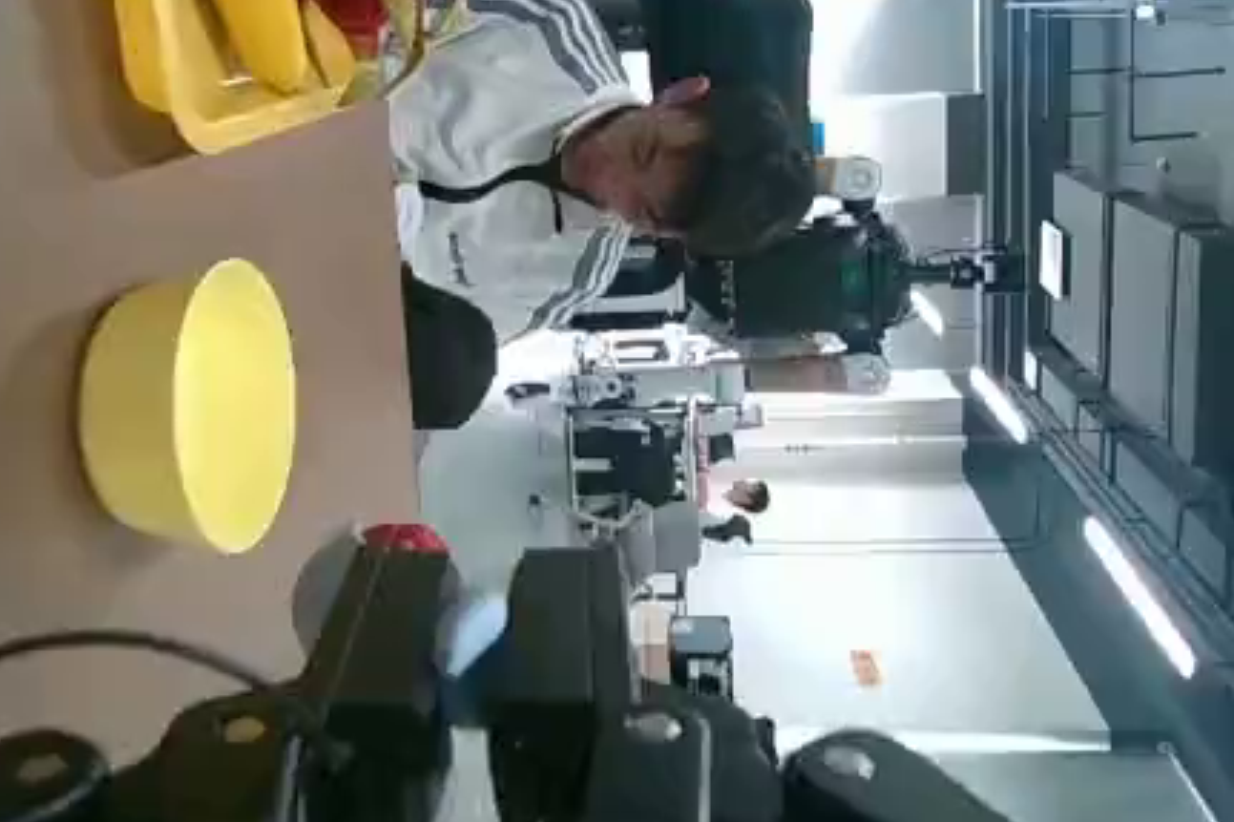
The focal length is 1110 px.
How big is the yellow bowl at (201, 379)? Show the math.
Physical size ~ 9.8 cm
Edges: (186, 282), (186, 539)
Size in the image = 539 - 282 = 257 px
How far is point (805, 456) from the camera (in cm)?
685.9
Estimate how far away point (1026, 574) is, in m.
6.282
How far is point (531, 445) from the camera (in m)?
5.845
